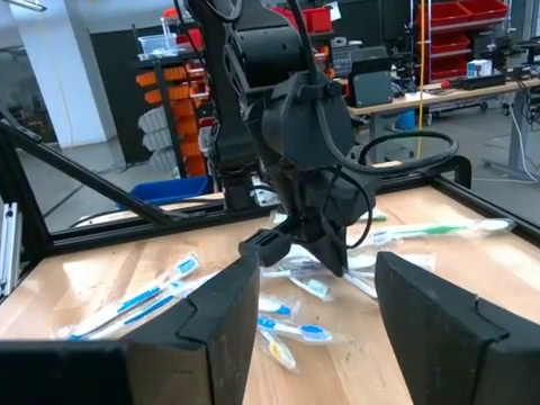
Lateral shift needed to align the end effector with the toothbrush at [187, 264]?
Left by 0.141 meters
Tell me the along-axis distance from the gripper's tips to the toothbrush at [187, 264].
Approx. 0.348 meters
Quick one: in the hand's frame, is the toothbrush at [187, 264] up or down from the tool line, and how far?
Down by 0.200 meters
